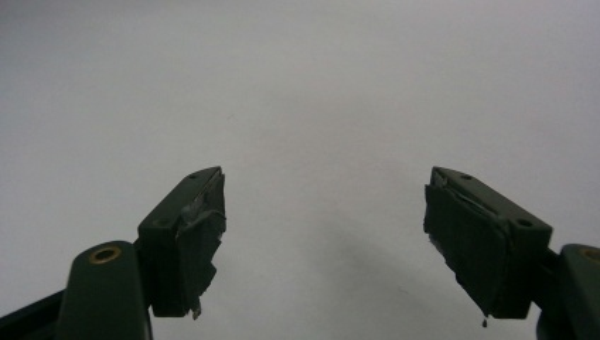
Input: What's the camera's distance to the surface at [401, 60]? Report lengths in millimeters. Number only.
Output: 198
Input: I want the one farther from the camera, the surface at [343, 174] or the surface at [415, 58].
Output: surface at [415, 58]
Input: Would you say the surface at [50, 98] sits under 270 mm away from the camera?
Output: Yes
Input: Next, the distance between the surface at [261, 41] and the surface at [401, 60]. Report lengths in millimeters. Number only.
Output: 95
